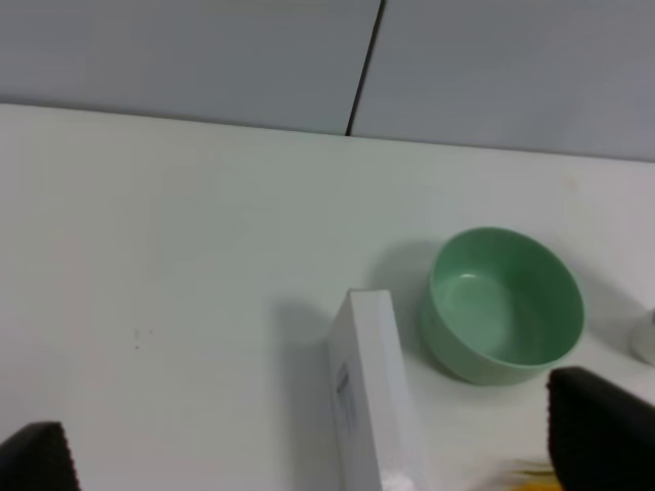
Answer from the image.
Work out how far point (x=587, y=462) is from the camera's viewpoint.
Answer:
Around 10.6 cm.
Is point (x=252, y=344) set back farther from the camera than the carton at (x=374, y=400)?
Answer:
yes
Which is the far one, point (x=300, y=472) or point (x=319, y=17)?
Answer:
point (x=319, y=17)
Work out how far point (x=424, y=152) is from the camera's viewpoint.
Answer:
Roughly 59.6 cm from the viewpoint.
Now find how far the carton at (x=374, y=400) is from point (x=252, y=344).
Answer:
roughly 10.8 cm
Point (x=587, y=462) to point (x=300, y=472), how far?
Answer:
roughly 30.8 cm
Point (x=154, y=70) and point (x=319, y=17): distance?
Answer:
It's about 14.9 cm.
